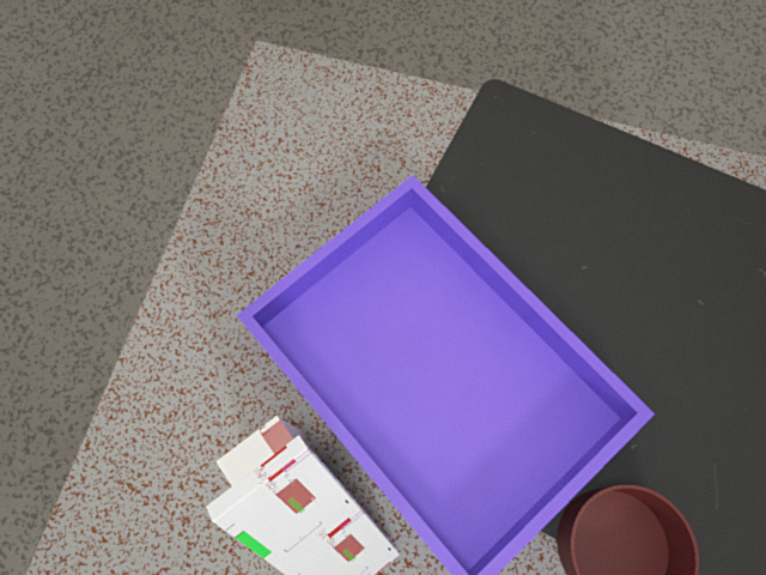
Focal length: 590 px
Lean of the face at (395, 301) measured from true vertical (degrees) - 90 degrees
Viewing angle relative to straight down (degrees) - 19 degrees
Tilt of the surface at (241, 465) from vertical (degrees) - 90 degrees
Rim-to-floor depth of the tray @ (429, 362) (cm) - 3.2 cm
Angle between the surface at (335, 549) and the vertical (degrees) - 30 degrees
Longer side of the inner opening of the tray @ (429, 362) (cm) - 22.3 cm
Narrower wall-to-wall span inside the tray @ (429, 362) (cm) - 15.1 cm
